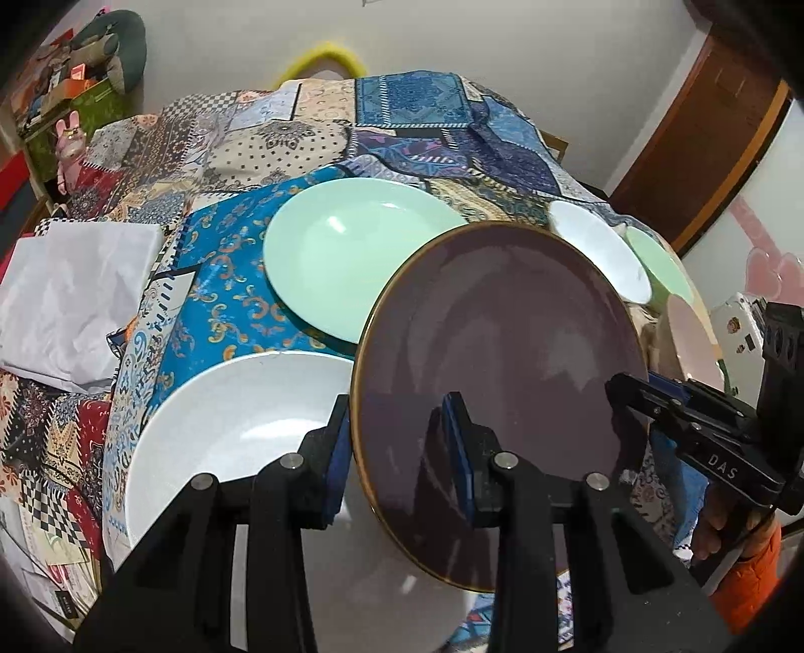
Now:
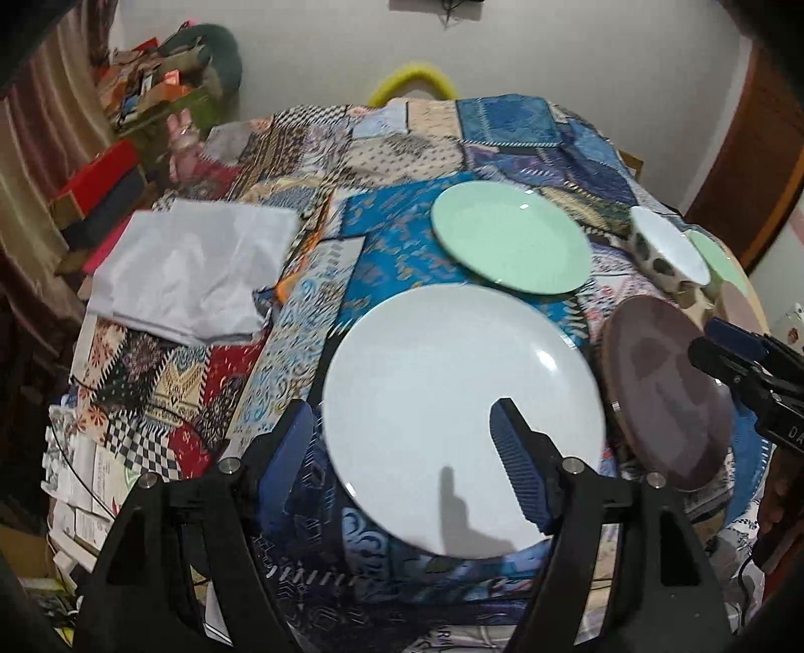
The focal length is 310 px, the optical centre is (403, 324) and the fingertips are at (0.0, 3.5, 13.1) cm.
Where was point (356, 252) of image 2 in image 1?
[183, 295]
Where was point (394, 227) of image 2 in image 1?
[215, 261]
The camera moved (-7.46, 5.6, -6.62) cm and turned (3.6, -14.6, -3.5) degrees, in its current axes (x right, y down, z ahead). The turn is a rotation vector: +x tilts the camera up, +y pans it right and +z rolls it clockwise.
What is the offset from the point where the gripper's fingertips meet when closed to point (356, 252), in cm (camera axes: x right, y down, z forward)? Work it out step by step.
In image 1: (183, 295)
Lens distortion: too large to triangulate
Depth by eye ~ 32.1 cm
Right of the camera ~ -5.0 cm
Down from the camera ~ -7.7 cm
From the fingertips = (right, down, depth) - fingertips = (-5.0, -7.7, 32.1) - (0.0, 3.5, 13.1) = (-5.0, -11.2, 19.0) cm
Would the fingertips close on that exact spot? no
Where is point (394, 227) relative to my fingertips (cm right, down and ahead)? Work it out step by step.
In image 1: (215, 261)
Lens distortion: too large to triangulate
Depth by eye ~ 29.3 cm
Right of the camera ~ -0.9 cm
Down from the camera ~ -9.5 cm
From the fingertips = (right, down, depth) - fingertips = (-0.9, -9.5, 29.3) - (0.0, 3.5, 13.1) = (-0.9, -13.0, 16.2) cm
Would the fingertips close on that exact spot? no
